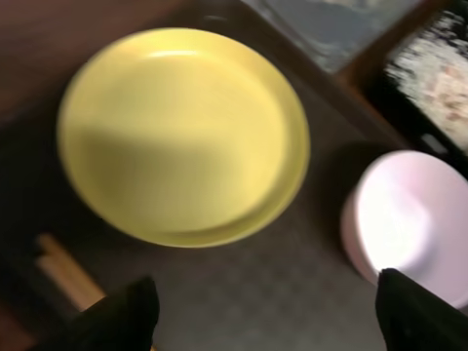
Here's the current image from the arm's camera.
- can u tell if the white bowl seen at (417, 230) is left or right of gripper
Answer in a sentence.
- Aligning the TCP with the white bowl requires a shift to the right.
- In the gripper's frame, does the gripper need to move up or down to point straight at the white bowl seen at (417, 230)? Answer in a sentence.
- In the tool frame, pointing straight at the white bowl seen at (417, 230) requires the gripper to move down.
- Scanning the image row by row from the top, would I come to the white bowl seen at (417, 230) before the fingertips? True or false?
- True.
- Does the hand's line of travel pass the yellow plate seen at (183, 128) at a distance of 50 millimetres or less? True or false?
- false
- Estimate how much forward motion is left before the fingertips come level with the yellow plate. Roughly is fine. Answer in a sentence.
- The along-axis distance from the fingertips to the yellow plate works out to 182 millimetres.
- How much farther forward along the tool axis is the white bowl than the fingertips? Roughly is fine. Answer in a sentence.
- The axial distance from the jaws to the white bowl is 167 millimetres.
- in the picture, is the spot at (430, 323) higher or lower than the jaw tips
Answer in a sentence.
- The spot at (430, 323) is lower in the picture.
